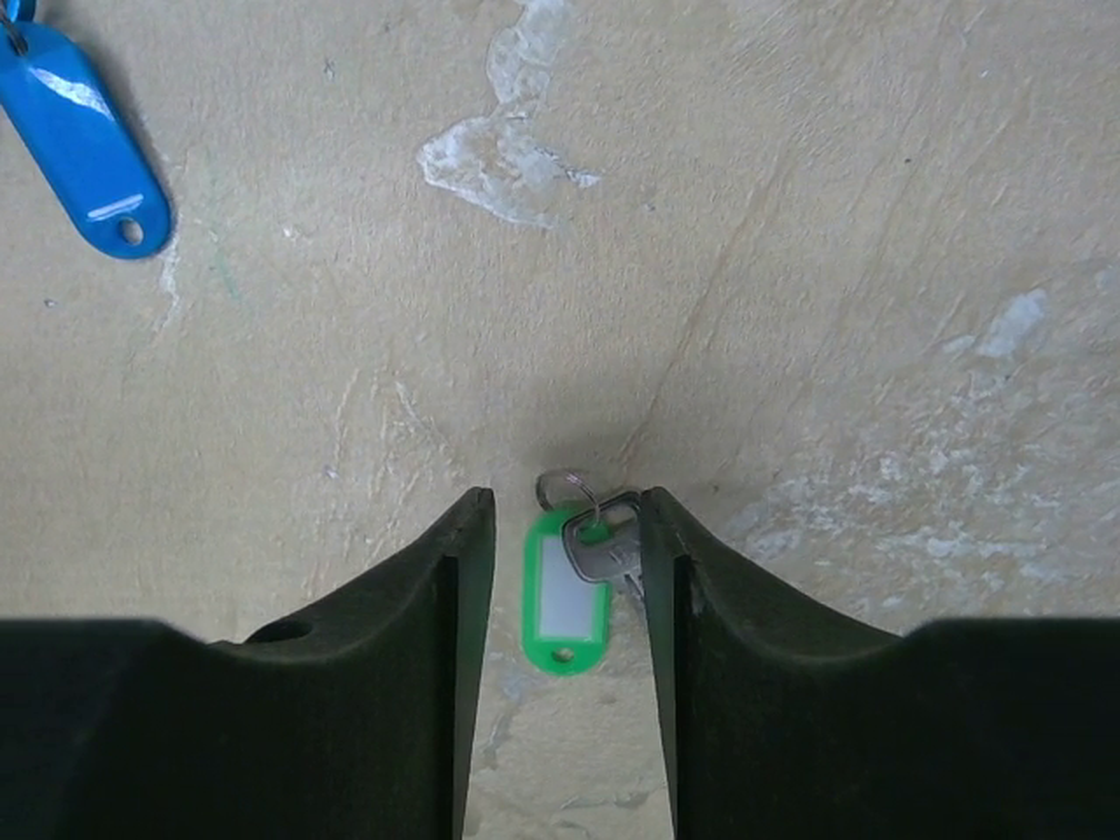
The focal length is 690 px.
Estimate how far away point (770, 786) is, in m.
0.061
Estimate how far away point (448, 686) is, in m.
0.094
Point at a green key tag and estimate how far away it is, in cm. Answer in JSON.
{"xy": [566, 611], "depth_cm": 17.7}
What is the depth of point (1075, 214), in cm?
13.4
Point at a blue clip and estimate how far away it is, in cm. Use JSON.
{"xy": [56, 100], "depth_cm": 14.4}
